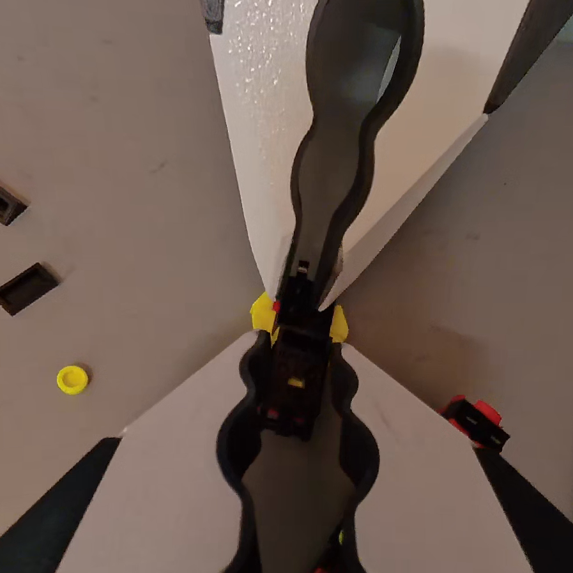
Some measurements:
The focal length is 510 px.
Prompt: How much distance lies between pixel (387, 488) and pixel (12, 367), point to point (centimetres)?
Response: 11

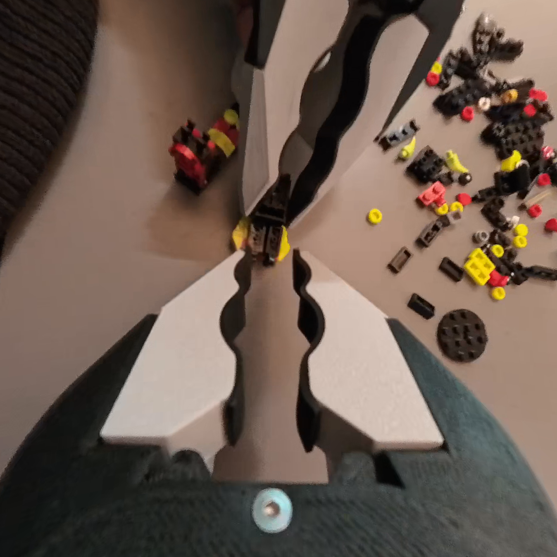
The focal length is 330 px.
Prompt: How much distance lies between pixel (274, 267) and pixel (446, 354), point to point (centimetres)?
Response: 11

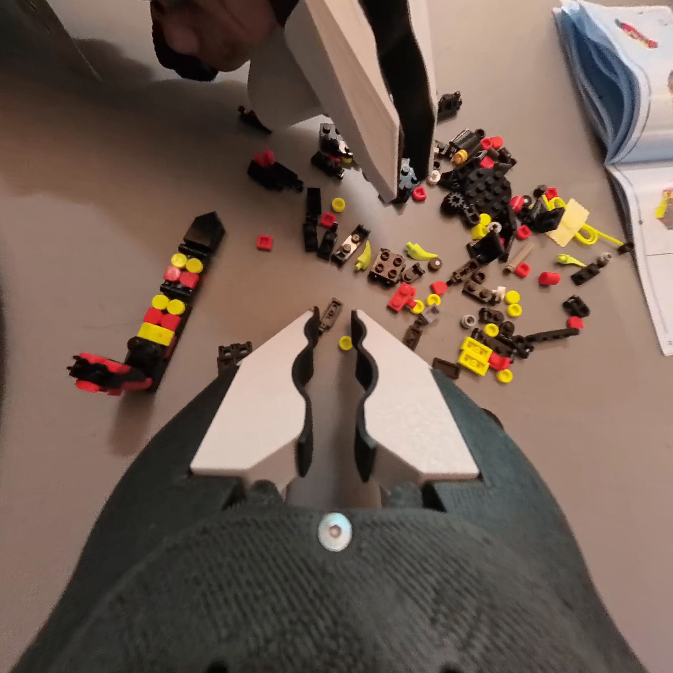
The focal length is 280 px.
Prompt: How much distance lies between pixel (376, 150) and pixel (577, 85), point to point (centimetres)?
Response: 22

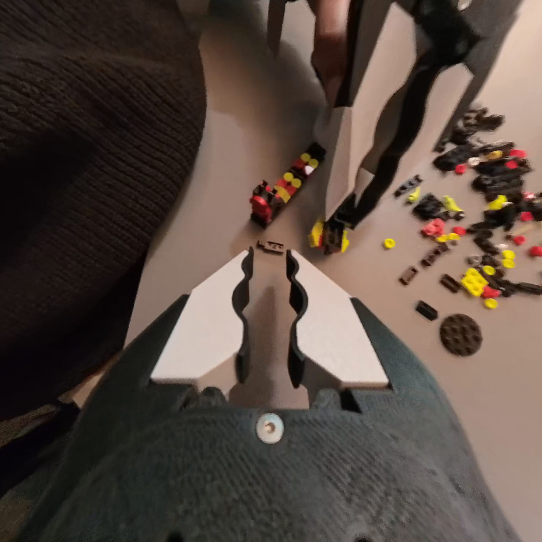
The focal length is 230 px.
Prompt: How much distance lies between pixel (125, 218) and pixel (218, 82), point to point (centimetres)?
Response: 16

